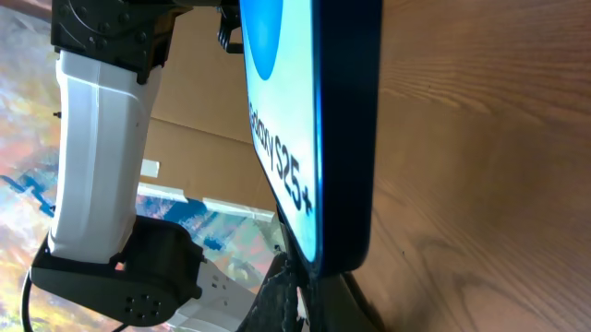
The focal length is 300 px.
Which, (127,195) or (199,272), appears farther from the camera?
(199,272)

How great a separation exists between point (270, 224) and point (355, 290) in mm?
486

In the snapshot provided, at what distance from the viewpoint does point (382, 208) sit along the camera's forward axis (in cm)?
59.0

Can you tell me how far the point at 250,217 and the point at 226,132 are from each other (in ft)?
1.00

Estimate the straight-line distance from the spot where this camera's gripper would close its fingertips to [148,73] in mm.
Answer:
191

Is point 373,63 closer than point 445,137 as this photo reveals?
Yes

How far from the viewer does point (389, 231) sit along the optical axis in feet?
1.81

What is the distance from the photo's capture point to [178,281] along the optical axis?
1.002ft

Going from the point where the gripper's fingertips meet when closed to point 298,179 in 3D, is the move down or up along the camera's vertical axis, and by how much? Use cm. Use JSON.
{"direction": "up", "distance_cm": 3.3}

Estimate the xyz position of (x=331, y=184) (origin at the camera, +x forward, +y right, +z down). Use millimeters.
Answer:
(39, 5, 3)

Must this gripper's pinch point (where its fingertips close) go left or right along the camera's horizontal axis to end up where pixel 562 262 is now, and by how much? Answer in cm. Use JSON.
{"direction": "right", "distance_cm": 25.8}

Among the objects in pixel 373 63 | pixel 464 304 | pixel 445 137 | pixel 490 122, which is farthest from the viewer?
pixel 445 137

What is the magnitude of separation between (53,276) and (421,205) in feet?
1.57

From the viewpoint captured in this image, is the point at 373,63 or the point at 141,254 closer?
the point at 373,63

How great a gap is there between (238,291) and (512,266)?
1.033 ft

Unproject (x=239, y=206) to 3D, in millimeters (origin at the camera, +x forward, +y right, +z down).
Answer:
(1004, -178, 138)

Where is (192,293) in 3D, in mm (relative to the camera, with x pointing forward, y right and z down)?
(319, -107, 138)

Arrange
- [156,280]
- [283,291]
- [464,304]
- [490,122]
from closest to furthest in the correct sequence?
[283,291] → [156,280] → [464,304] → [490,122]

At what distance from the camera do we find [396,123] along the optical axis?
0.62 metres

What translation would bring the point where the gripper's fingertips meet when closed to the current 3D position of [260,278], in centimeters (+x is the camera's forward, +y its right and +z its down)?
(101.1, -11.7, 38.8)

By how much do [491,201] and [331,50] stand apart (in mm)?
417

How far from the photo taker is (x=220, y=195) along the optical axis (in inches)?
38.82

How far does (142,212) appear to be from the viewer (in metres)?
0.97

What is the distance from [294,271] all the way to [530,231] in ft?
1.15

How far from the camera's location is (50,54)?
2.601 ft

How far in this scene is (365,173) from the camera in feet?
0.13

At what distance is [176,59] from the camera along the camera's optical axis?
849 mm
